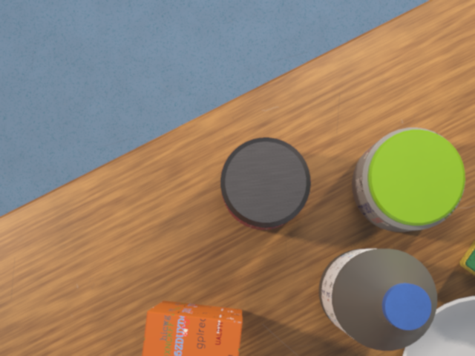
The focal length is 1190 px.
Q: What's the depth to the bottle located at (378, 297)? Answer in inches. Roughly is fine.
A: 32 inches.
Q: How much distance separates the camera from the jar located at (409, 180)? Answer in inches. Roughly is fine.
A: 38 inches.
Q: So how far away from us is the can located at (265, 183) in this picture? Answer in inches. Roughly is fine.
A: 38 inches.
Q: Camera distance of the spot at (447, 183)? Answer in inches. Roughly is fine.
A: 38 inches.
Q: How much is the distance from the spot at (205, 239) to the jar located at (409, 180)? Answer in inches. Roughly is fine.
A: 8 inches.
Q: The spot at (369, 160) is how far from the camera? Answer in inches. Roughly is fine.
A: 39 inches.
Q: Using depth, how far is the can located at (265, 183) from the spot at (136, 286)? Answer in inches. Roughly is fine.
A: 7 inches.
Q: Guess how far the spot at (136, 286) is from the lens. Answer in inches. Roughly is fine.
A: 42 inches.
